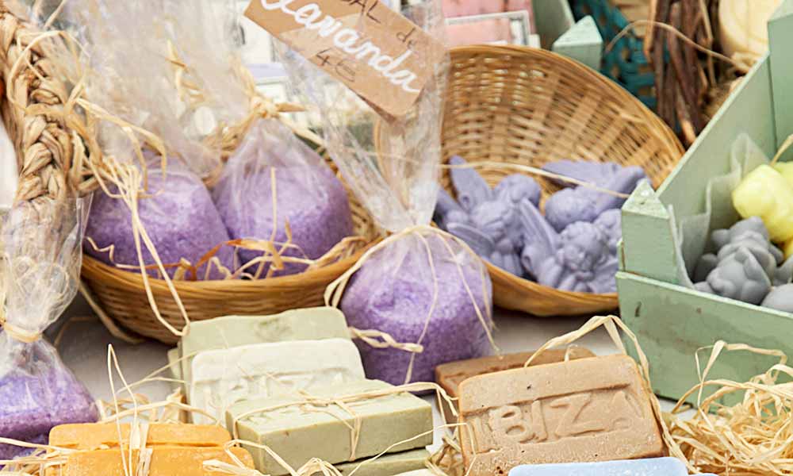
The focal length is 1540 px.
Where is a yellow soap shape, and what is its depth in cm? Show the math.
Position in the image: (152, 439)
Edges: (51, 435), (230, 435)
Apparent size = 230 − 51 = 179 px
Physical size ≈ 7.6 cm
Depth = focal length × physical size / apparent size = 1540 × 7.6 / 179 = 65.4 cm
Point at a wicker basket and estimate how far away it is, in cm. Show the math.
Position in the image: (208, 294)
Edges: (94, 309), (377, 237)
Apparent size = √((377 − 94)² + (309 − 237)²) = 292 px
Physical size ≈ 15.1 cm
Depth = focal length × physical size / apparent size = 1540 × 15.1 / 292 = 79.6 cm
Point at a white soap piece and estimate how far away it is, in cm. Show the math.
Position in the image: (269, 372)
Edges: (191, 386), (359, 355)
Apparent size = √((359 − 191)² + (386 − 355)²) = 171 px
Physical size ≈ 8.0 cm
Depth = focal length × physical size / apparent size = 1540 × 8.0 / 171 = 72.0 cm
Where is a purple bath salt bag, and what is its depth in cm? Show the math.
Position in the image: (289, 196)
Edges: (247, 134), (314, 258)
Apparent size = √((314 − 247)² + (258 − 134)²) = 141 px
Physical size ≈ 7.6 cm
Depth = focal length × physical size / apparent size = 1540 × 7.6 / 141 = 83.0 cm
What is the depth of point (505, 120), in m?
0.98
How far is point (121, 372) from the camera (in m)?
0.81
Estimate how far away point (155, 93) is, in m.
0.82
